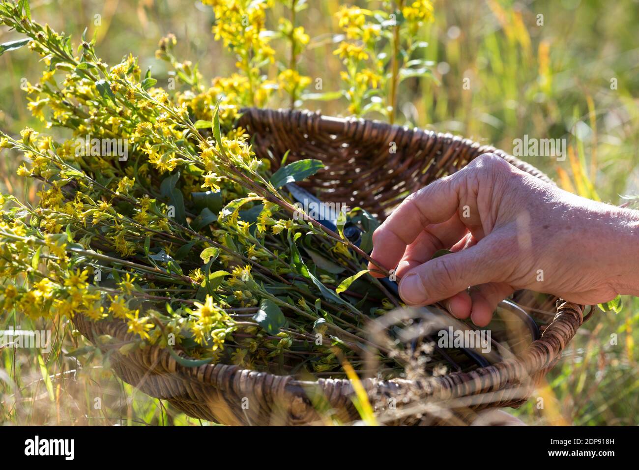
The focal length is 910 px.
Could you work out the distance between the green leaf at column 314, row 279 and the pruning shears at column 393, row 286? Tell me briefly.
Close to 0.065 m.

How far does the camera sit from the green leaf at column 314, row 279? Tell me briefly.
Maybe 0.489 m.

